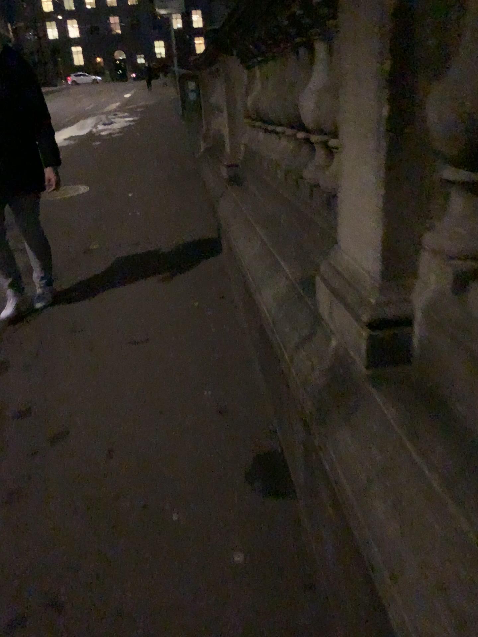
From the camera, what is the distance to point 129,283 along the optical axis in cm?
368

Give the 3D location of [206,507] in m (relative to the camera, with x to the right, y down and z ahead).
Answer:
(-0.10, 0.65, 1.75)

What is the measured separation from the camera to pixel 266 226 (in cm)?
267

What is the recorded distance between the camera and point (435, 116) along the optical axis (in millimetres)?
1005

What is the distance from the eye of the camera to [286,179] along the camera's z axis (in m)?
2.56

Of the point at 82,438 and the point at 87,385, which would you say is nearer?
the point at 82,438

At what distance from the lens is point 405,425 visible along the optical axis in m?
1.01

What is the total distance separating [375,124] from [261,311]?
40.4 inches

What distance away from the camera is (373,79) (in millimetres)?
1079

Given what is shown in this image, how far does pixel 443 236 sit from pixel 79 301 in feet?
9.23

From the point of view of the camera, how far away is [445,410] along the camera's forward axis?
3.41 ft

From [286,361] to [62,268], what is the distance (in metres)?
2.89

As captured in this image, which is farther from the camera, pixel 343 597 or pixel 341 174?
pixel 341 174

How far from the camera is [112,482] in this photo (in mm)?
1897

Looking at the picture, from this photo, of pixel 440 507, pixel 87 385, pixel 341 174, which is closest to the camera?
pixel 440 507

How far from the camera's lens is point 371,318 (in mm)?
1205

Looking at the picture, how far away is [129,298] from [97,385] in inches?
40.6

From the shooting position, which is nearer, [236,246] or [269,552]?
[269,552]

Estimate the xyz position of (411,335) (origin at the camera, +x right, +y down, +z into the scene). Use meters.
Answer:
(0.37, 0.05, 1.14)

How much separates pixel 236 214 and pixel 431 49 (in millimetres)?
2343

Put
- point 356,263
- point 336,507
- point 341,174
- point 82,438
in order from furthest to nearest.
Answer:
1. point 82,438
2. point 341,174
3. point 356,263
4. point 336,507

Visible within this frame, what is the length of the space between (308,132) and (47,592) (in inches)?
76.6

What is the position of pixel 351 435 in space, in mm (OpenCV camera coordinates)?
(242, 265, 1129)
